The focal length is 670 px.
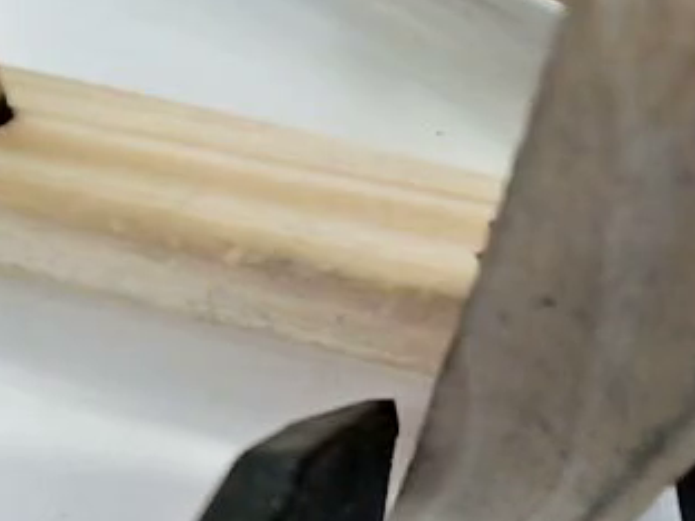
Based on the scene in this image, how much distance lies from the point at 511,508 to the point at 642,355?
2.7 cm

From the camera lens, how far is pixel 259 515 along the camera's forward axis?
0.06 metres

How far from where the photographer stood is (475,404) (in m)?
0.07

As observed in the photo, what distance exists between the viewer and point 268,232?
105 millimetres

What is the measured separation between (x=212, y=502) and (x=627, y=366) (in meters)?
0.04

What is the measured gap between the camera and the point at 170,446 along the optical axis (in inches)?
4.63

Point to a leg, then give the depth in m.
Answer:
[125,197], 0.109 m

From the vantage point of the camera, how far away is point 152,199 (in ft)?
0.36

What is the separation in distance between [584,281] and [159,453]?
0.272 ft

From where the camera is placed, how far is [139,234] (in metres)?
0.11

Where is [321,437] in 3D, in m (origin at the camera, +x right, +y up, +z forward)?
(-0.003, -0.019, 0.073)

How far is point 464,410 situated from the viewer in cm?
7.4

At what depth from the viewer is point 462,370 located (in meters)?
0.07

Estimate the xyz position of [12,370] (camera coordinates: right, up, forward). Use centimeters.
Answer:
(-5.5, -2.0, 12.7)
